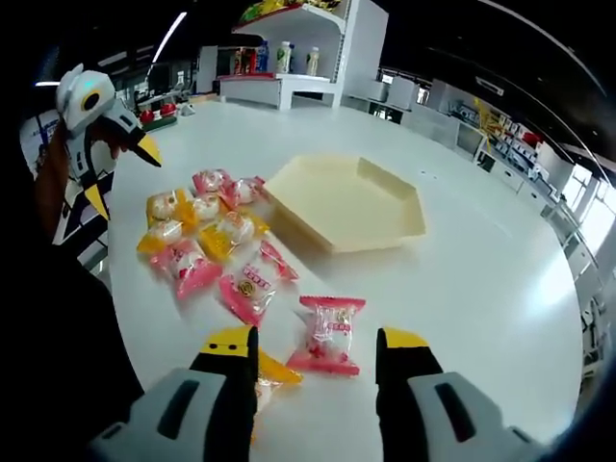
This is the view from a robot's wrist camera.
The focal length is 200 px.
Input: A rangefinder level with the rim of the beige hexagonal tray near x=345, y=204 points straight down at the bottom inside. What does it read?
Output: Approx. 1 in
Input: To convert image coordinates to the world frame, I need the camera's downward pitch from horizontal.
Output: Approx. 44 degrees
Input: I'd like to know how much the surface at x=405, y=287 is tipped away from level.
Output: Approx. 0 degrees
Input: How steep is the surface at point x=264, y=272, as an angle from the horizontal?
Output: Approx. 14 degrees
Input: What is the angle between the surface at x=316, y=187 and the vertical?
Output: Approx. 87 degrees
